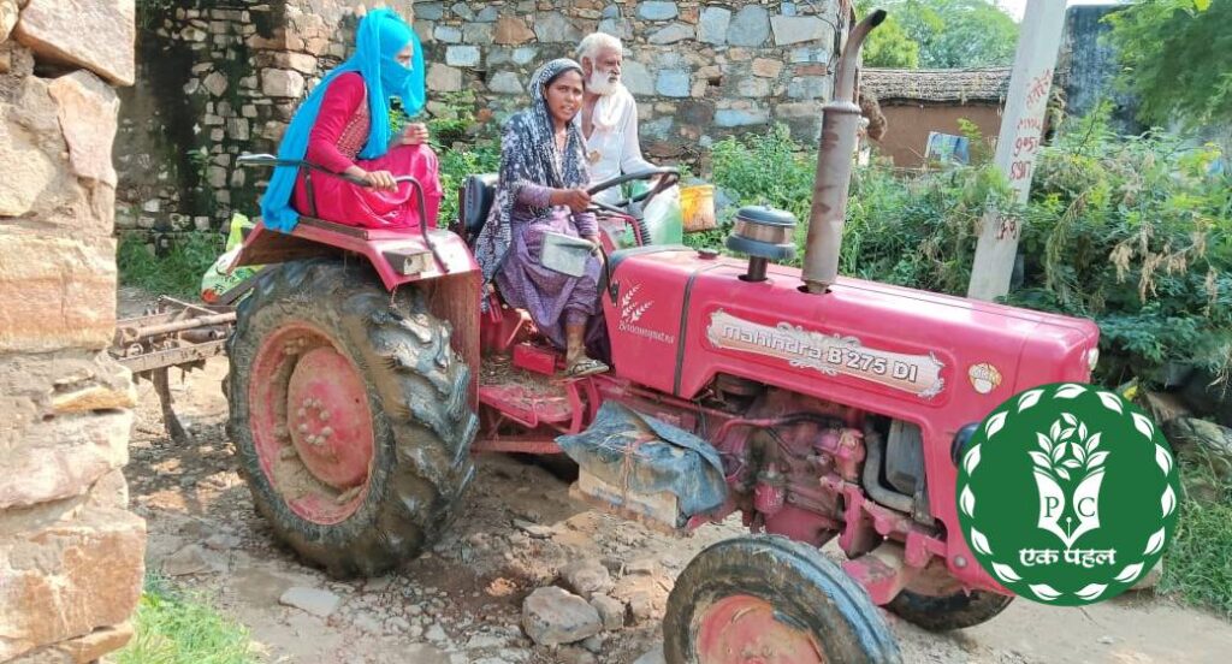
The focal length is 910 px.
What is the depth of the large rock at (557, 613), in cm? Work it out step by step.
Edge pixels: (521, 618), (601, 618)
True size ≈ 27.1 cm
Size in pixels = 601 - 521 = 80 px
Depth = focal length * true size / size in pixels = 910 * 27.1 / 80 = 308.3 cm
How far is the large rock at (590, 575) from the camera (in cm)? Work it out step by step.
Edge pixels: (560, 578), (612, 579)
True size ≈ 19.4 cm
Size in pixels = sqrt((612 - 560)^2 + (579 - 578)^2) = 52 px
Depth = focal length * true size / size in pixels = 910 * 19.4 / 52 = 339.5 cm
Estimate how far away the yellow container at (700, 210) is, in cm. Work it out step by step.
Edge pixels: (698, 184), (698, 232)
True size ≈ 25.6 cm
Size in pixels = 232 - 184 = 48 px
Depth = focal length * true size / size in pixels = 910 * 25.6 / 48 = 485.3 cm
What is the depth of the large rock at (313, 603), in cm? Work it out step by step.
Edge pixels: (281, 593), (339, 607)
True size ≈ 21.0 cm
Size in pixels = sqrt((339 - 281)^2 + (607 - 593)^2) = 60 px
Depth = focal length * true size / size in pixels = 910 * 21.0 / 60 = 318.5 cm
